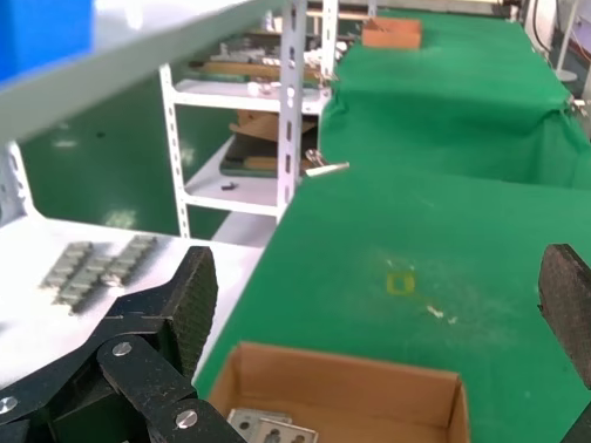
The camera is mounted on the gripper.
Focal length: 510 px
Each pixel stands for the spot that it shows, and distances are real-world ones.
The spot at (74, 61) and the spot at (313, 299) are 34.8 cm apart.
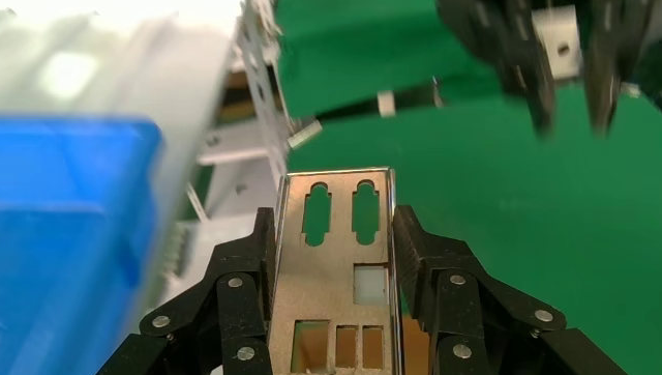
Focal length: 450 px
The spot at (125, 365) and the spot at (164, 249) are 18.8 cm apart.
